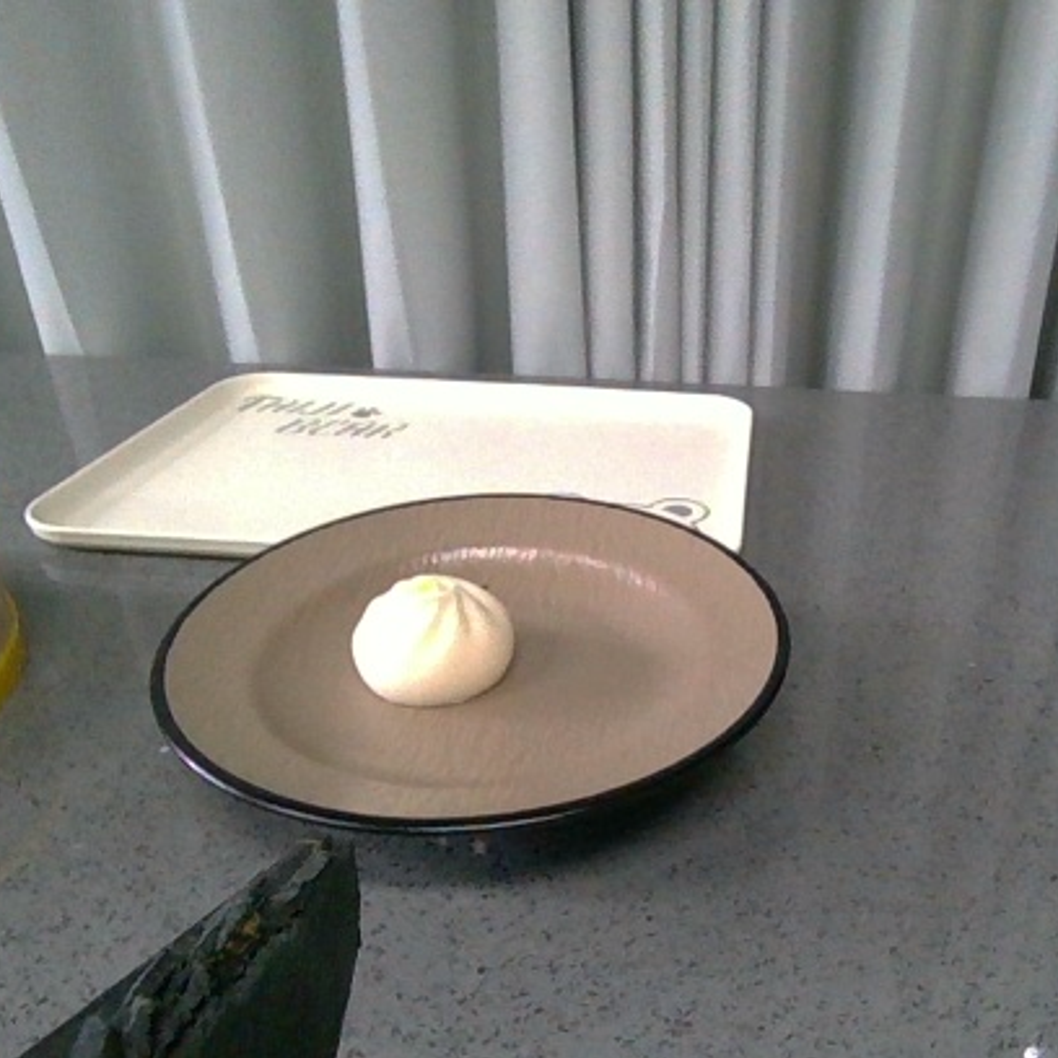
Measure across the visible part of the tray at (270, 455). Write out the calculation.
Actual span ~ 38.6 cm
Edges: (89, 465), (745, 465)
Span in the image = 745 - 89 = 656 px
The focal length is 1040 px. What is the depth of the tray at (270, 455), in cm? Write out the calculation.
Distance from the camera = focal length * actual span / span in the image = 1040 * 38.6 / 656 = 61.2 cm
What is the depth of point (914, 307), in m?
0.775
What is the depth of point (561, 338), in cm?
77.7
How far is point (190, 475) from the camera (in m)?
0.619
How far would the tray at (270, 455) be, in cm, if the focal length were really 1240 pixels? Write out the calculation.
Distance from the camera = focal length * actual span / span in the image = 1240 * 38.6 / 656 = 73.0 cm
